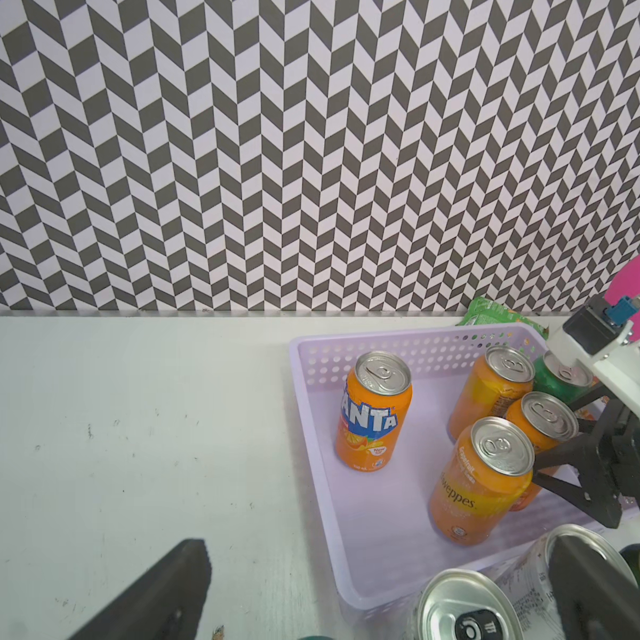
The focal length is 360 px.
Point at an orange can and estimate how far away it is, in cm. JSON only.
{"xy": [500, 378], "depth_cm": 36.7}
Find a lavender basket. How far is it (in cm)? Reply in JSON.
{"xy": [390, 550], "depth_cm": 33.8}
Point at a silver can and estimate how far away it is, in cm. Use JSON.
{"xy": [521, 578], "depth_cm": 23.3}
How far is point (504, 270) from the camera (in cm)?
63.4
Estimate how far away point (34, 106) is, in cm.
36.2
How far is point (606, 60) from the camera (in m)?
0.465
